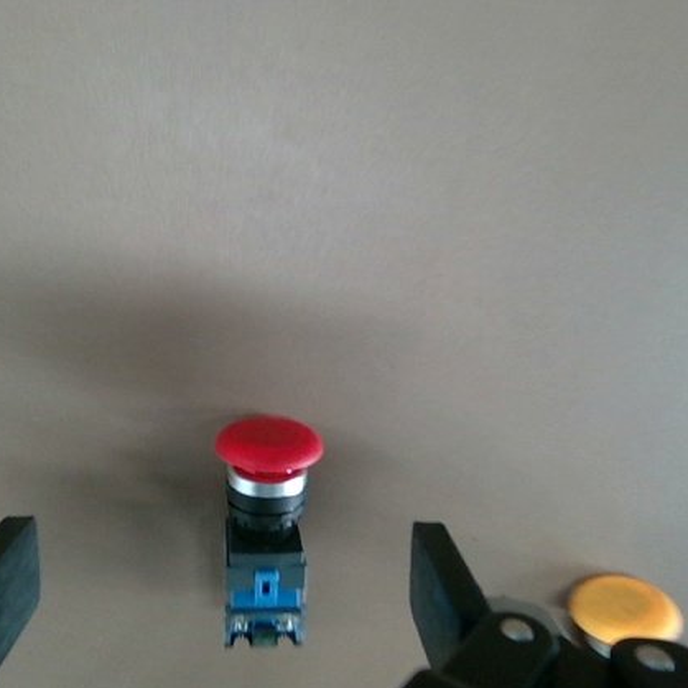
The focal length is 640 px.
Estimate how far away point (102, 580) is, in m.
0.25
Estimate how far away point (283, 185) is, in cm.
24.1
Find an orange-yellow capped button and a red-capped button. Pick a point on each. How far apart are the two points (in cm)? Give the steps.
Orange-yellow capped button: pixel (624, 606), depth ≈ 25.7 cm
Red-capped button: pixel (269, 530), depth ≈ 22.6 cm
Difference across the image ≈ 15.1 cm
Depth difference = 25.7 - 22.6 = 3.1 cm
Total distance = √(difference across the image² + depth difference²) = √(15.1² + 3.1²) = 15.4 cm
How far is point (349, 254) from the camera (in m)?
0.25
